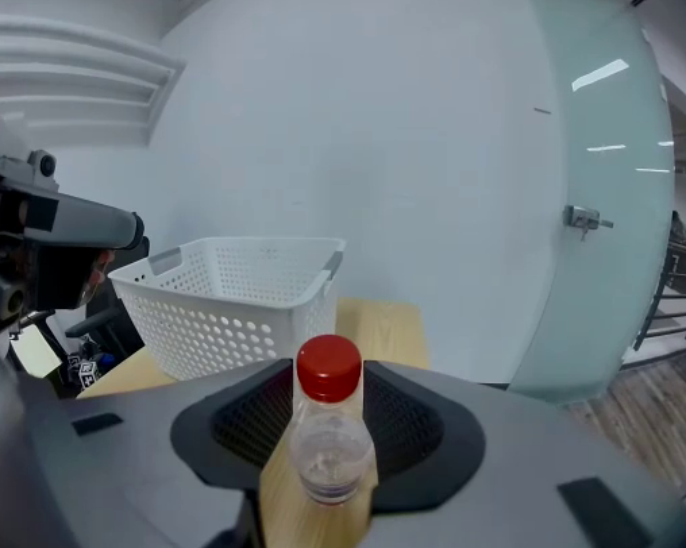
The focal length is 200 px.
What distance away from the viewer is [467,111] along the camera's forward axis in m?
0.567

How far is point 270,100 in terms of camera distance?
70.3 cm

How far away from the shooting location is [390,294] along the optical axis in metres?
0.912

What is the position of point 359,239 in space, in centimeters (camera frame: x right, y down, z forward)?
(7.2, -14.4, 85.3)

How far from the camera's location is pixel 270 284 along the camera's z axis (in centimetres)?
44.3

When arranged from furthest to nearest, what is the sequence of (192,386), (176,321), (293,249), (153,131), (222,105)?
1. (153,131)
2. (222,105)
3. (293,249)
4. (176,321)
5. (192,386)

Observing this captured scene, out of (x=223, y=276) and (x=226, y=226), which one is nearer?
(x=223, y=276)

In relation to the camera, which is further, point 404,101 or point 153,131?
point 153,131

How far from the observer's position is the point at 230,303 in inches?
6.48

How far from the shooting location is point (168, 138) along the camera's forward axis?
2.916 ft

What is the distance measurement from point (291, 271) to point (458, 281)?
28.16 inches

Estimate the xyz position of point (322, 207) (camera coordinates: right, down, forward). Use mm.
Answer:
(-88, -286, 841)

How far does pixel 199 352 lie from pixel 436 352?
3.369 feet

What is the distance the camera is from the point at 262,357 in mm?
191

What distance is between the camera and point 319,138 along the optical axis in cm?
73.3

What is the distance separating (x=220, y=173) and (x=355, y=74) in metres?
0.810

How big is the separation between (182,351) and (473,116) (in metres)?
1.046

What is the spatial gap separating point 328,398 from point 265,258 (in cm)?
37.4

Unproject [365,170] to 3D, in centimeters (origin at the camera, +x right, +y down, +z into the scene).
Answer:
(9.2, -40.5, 74.6)

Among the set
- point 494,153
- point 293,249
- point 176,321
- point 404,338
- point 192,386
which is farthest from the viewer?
point 494,153

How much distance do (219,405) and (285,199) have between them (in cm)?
92.4

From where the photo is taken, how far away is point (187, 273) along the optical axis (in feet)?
1.239
